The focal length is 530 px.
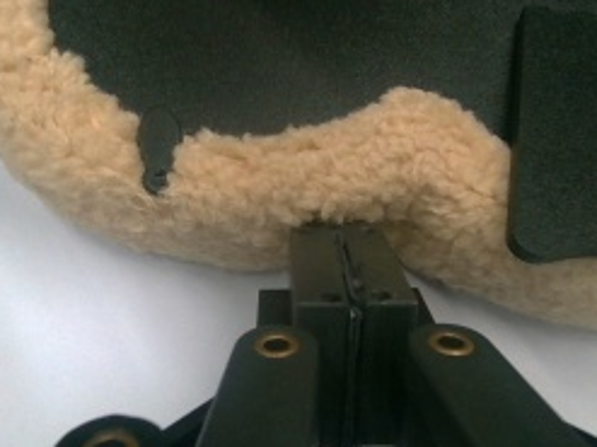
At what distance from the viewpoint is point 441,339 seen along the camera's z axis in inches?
2.77

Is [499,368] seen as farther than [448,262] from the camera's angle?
No

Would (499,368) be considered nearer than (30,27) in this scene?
Yes

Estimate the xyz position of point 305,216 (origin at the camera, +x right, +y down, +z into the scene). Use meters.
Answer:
(0.001, -0.001, 0.090)

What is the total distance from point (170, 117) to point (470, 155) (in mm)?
52

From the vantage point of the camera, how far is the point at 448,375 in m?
0.063

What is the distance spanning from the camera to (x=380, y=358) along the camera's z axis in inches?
2.95

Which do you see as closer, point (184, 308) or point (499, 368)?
point (499, 368)

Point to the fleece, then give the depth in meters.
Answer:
(73, 167), 0.086 meters

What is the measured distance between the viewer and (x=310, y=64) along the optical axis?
3.95 inches

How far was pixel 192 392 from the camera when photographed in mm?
105

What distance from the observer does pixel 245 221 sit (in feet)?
0.293

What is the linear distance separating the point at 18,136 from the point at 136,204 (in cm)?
2.3

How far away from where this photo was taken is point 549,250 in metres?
0.078

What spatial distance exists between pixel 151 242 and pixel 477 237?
0.209ft

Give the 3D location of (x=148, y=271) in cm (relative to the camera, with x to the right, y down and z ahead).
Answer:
(-3.3, 1.1, 11.6)

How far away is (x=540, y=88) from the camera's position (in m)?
0.095

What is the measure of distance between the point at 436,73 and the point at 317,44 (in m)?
0.023
